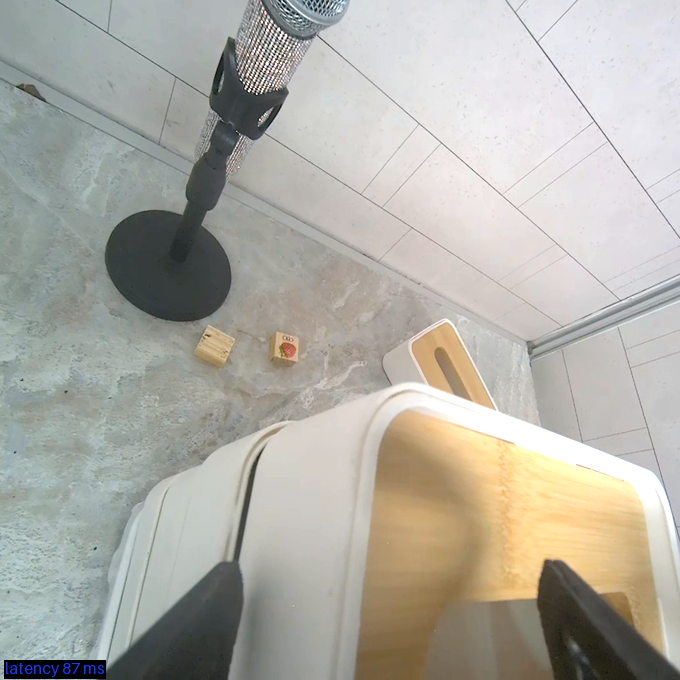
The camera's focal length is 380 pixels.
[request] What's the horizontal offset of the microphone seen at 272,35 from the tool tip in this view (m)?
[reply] 0.071 meters left.
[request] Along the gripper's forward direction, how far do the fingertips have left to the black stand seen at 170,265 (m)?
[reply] 0.317 meters.
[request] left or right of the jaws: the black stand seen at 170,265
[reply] Left.
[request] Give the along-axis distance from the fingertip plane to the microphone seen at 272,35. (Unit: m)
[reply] 0.214 meters.
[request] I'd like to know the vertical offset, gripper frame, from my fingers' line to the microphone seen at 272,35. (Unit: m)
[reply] 0.145 meters up.
